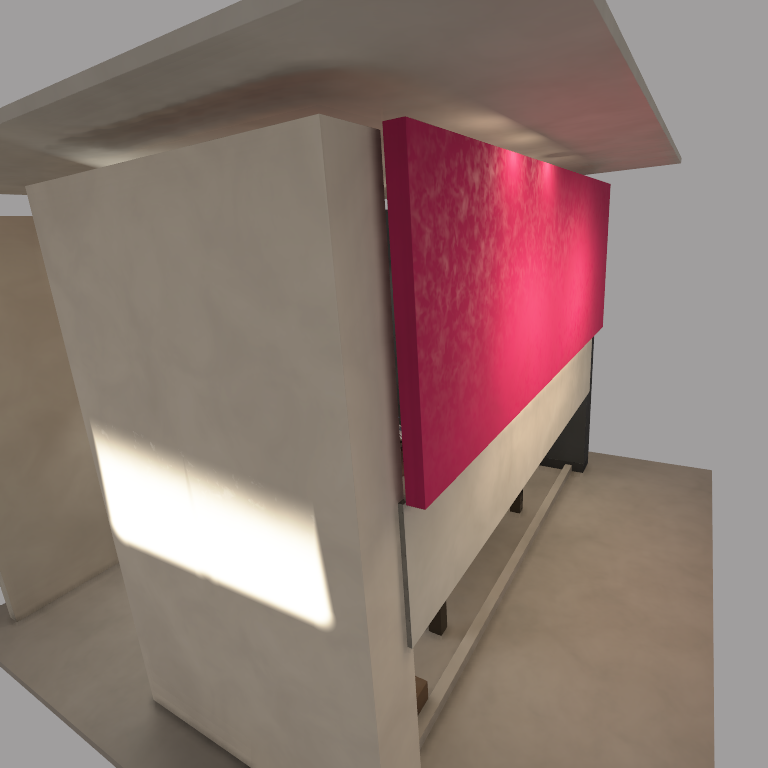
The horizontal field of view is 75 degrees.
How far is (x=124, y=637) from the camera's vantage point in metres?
2.97

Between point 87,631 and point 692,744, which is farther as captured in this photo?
point 87,631

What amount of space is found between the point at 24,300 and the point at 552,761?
3.70 metres

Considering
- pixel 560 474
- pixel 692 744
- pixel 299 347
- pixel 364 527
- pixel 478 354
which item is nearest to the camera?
pixel 299 347

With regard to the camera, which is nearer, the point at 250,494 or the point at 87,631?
the point at 250,494

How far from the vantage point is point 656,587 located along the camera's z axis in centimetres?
307.2

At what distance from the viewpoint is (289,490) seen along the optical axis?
5.030ft

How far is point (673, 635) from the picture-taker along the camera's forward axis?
270.9cm

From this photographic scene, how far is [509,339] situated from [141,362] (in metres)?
1.43

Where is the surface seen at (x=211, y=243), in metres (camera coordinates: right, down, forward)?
(-0.491, -0.400, 1.420)

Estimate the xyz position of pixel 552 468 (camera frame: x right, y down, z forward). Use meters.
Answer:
(1.583, 0.794, 4.685)

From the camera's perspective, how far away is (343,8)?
36.14 inches

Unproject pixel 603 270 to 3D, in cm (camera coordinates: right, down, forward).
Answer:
(171.9, -88.9, 390.5)

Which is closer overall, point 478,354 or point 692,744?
point 478,354

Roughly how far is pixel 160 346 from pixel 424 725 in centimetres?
198.9

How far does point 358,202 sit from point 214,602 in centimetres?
160.1

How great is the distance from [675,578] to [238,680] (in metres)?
2.67

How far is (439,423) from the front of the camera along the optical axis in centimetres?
158.3

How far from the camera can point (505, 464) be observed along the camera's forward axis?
247.6 cm

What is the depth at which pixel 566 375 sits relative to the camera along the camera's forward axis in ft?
11.43

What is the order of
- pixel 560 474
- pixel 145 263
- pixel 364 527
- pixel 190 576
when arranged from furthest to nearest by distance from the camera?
pixel 560 474 → pixel 190 576 → pixel 145 263 → pixel 364 527

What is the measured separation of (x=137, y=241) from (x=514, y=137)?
171.0 cm

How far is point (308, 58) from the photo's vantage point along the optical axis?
1152mm
